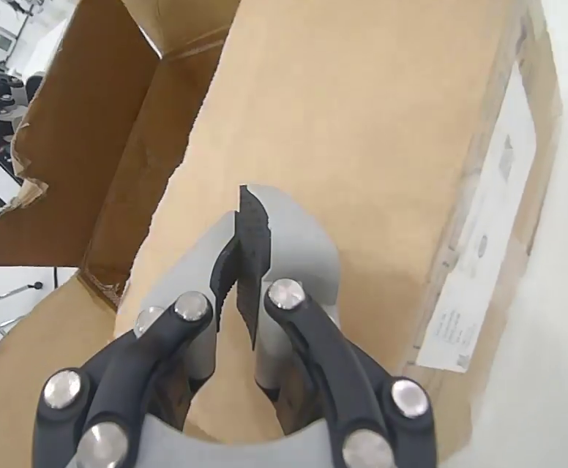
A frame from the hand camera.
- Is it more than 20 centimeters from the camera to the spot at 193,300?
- No
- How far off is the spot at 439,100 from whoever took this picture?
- Roughly 12.8 centimeters
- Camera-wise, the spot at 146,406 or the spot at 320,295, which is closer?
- The spot at 146,406
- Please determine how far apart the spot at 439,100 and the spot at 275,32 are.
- Roughly 9.2 centimeters
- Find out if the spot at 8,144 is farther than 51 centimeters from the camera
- No
